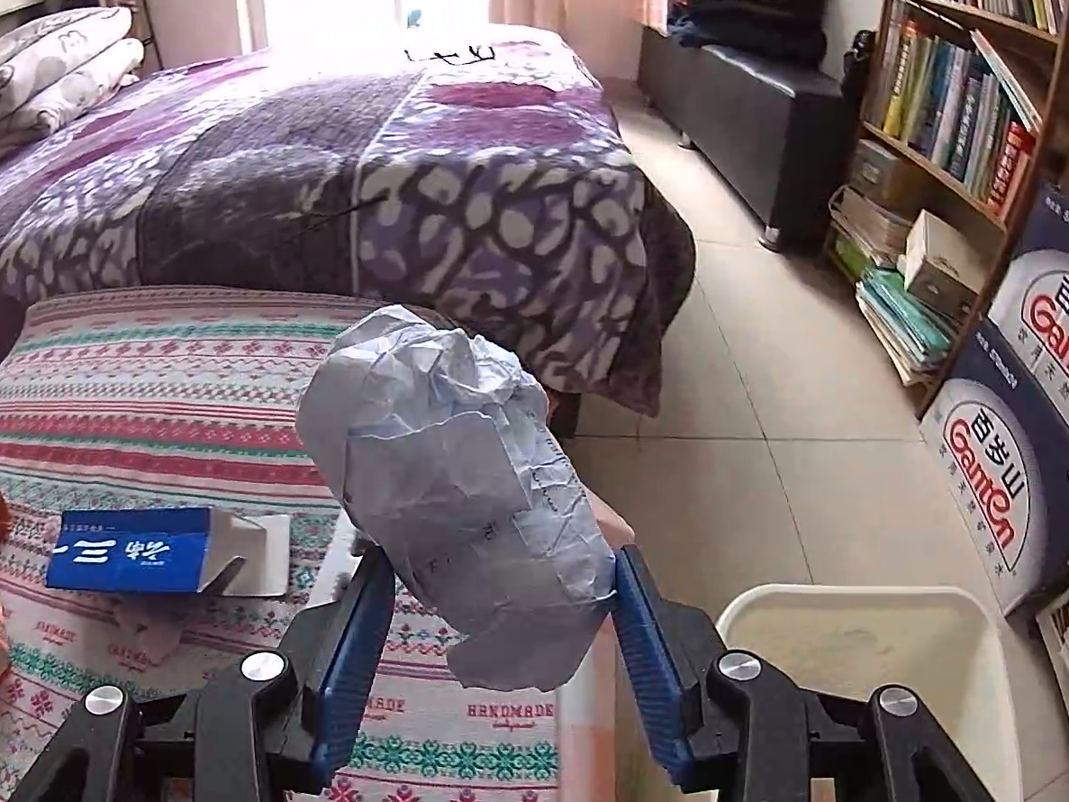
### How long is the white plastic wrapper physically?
3.6 inches.

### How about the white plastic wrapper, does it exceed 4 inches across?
No.

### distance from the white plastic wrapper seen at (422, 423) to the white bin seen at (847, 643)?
14.1 inches.

